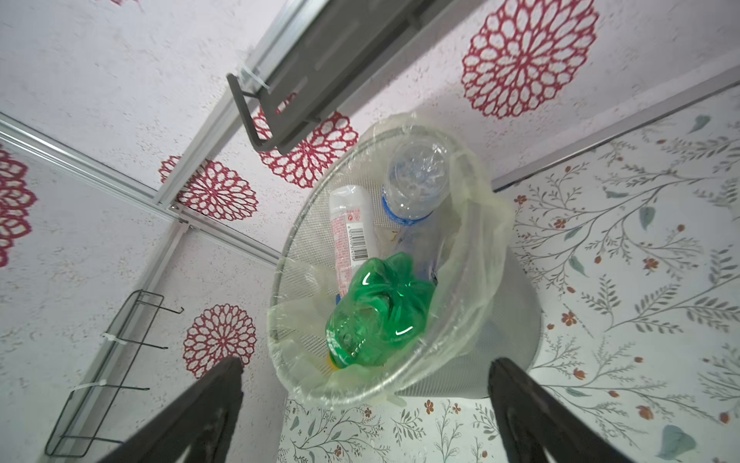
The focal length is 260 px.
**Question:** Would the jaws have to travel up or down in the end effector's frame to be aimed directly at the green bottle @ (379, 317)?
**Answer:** down

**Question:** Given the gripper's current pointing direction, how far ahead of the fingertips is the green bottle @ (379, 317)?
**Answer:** 85 mm

